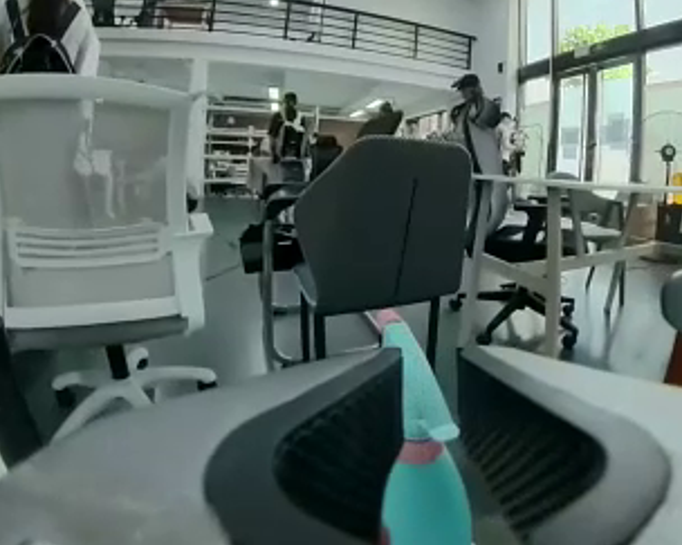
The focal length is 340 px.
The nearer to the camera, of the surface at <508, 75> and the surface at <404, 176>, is the surface at <404, 176>.
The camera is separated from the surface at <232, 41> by 4.3 m.
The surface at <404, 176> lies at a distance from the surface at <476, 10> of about 6.2 m.
